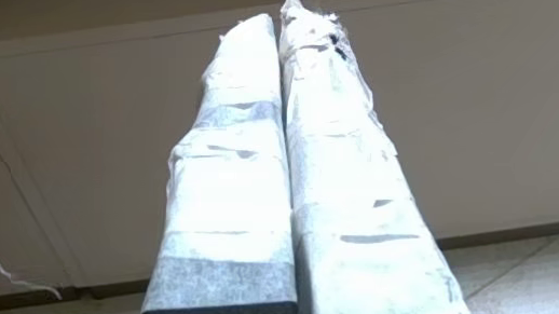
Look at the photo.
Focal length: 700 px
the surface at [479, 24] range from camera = 44.0 cm.
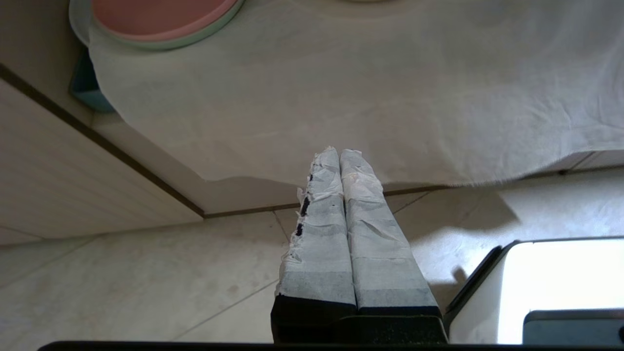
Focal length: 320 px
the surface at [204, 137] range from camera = 41.9 cm.
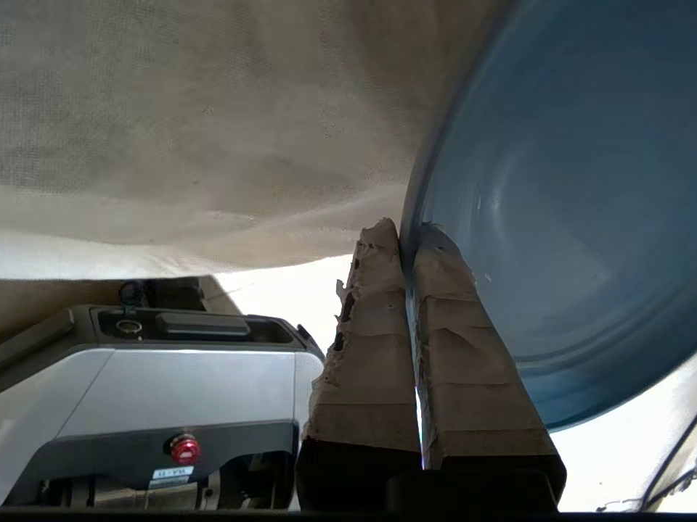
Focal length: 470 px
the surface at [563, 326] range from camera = 20.4 cm.
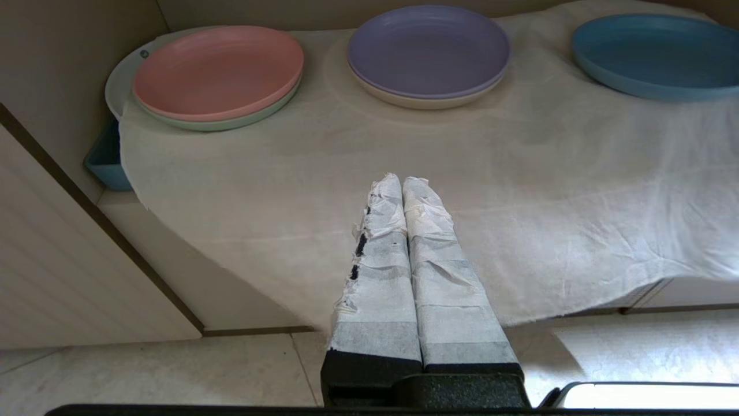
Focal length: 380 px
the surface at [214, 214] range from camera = 42.7 cm.
